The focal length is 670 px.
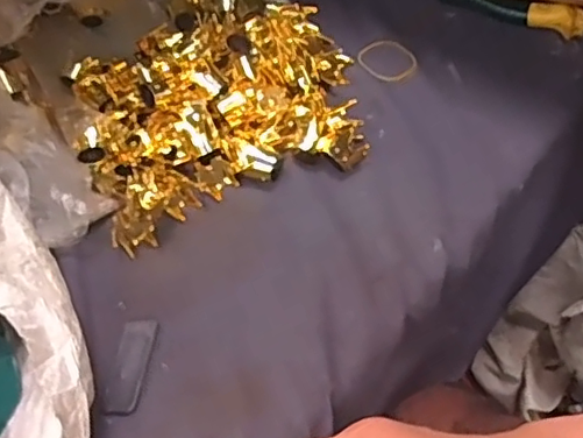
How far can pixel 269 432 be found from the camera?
37.1 centimetres

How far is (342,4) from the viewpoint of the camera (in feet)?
1.923

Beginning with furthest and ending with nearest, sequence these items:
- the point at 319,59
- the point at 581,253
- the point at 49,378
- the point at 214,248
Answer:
the point at 581,253
the point at 319,59
the point at 214,248
the point at 49,378

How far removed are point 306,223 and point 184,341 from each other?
109 mm

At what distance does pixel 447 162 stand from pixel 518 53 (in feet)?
0.418

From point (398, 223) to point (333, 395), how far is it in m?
0.121

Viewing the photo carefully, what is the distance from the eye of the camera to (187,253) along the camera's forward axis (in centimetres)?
45.9

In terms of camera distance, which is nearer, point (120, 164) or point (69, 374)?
point (69, 374)

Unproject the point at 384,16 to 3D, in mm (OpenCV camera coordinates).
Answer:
(79, -171, 562)

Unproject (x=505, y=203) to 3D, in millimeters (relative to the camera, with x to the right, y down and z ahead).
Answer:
(142, -10, 438)

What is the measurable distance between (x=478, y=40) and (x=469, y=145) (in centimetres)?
11.4

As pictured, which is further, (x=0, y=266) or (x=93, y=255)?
(x=93, y=255)

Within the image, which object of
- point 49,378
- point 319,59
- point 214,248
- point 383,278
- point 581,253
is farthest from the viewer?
point 581,253

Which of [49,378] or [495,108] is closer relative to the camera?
[49,378]

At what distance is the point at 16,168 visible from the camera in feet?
1.527

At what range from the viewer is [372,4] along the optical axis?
1.896ft

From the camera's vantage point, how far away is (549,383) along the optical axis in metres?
0.626

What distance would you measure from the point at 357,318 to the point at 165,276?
0.438 ft

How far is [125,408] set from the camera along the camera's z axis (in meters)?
0.396

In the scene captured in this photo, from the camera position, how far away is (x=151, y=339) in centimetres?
41.9

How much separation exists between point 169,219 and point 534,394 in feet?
1.240

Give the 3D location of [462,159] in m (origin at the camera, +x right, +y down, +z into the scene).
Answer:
(0.117, -0.041, 0.453)

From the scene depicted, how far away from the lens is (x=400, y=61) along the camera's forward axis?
1.698ft
